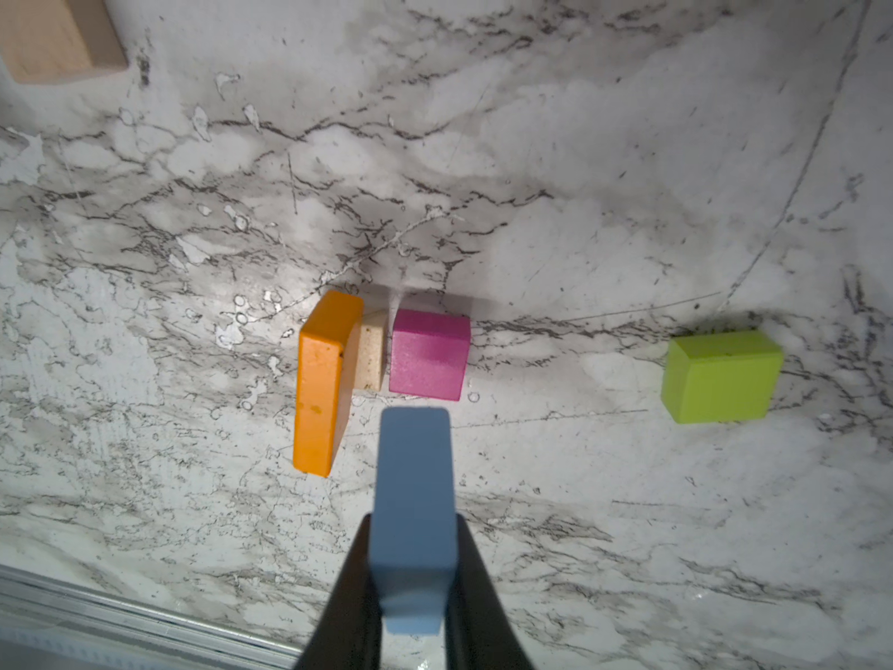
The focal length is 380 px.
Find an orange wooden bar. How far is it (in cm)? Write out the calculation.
Position in the image: (321, 383)
Edge pixels: (309, 473), (338, 291)
Apparent span = √((338 - 309)² + (473 - 291)²) = 184 px
True span ≈ 6.3 cm
Distance from the camera = focal length × true span / apparent span = 380 × 6.3 / 184 = 13.0 cm
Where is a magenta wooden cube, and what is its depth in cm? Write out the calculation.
Position in the image: (429, 359)
Edge pixels: (391, 350), (467, 360)
Apparent span = √((467 - 391)² + (360 - 350)²) = 77 px
True span ≈ 2.9 cm
Distance from the camera = focal length × true span / apparent span = 380 × 2.9 / 77 = 14.3 cm
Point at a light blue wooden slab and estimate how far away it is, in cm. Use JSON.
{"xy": [412, 464], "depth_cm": 7.2}
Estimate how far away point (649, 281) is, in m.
0.138
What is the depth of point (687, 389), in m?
0.139
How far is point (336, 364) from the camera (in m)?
0.115
